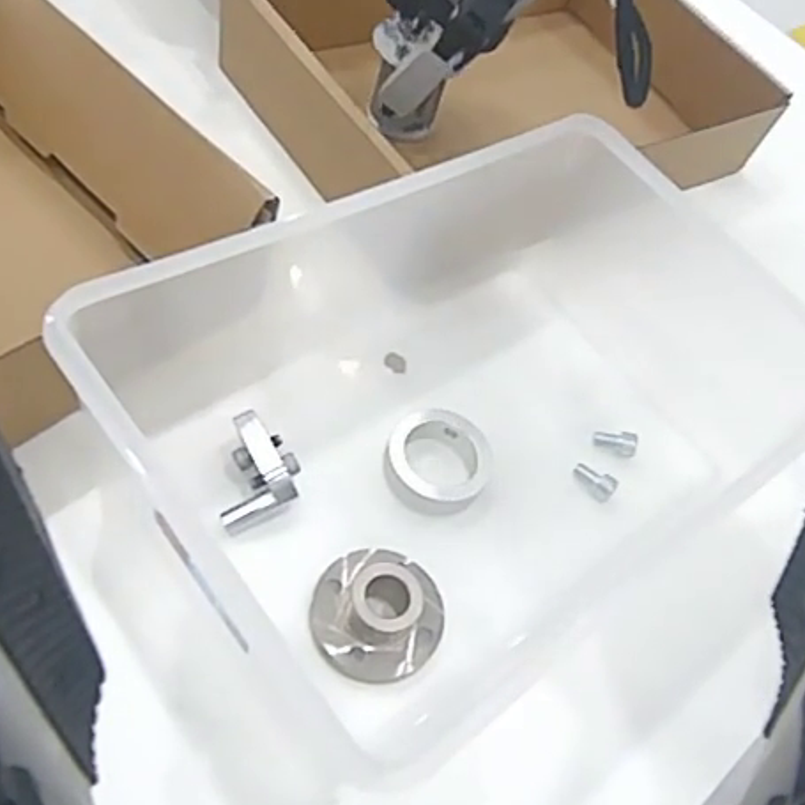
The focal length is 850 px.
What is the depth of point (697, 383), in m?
0.448
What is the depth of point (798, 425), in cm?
38.9
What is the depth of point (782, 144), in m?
0.652
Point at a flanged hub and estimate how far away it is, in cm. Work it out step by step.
Location: (370, 607)
Edge pixels: (376, 549), (376, 683)
Span in pixels = 683 - 549 = 134 px
True span: about 5.5 cm
Depth = focal length * true span / span in pixels = 850 * 5.5 / 134 = 34.9 cm
